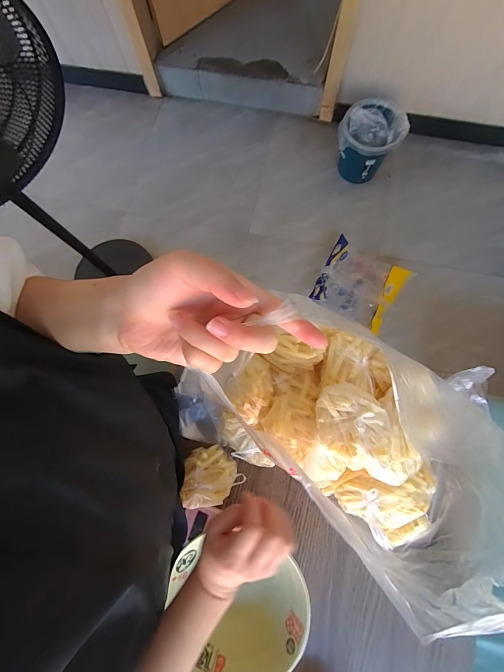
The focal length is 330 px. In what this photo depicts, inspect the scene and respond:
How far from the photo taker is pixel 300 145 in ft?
5.270

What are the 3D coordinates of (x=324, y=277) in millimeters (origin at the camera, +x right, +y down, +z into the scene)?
(315, -254, 1419)

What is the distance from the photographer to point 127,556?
0.263m

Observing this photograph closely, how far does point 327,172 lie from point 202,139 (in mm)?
657

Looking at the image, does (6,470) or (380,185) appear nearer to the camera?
(6,470)

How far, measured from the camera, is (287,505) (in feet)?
1.963

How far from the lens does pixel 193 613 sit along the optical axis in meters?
0.330

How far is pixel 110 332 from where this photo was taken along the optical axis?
0.757 feet

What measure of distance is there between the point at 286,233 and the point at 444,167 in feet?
2.838

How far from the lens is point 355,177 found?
1525mm

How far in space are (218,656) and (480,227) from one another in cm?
179.1

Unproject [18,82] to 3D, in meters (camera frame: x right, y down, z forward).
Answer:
(-0.426, -0.463, 0.596)

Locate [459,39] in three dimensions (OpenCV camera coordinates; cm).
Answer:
(82.4, -117.6, 129.5)

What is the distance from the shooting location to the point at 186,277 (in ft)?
0.633

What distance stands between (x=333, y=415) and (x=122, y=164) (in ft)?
5.827

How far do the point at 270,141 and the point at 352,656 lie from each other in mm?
1873

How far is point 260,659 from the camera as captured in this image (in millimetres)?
471

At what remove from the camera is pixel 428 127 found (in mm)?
1615

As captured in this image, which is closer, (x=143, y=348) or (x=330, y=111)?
(x=143, y=348)

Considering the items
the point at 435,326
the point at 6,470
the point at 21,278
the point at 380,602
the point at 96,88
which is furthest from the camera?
the point at 96,88

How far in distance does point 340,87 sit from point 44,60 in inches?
54.21

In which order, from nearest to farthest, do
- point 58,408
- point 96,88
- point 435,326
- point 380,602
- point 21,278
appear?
point 58,408 → point 21,278 → point 380,602 → point 435,326 → point 96,88
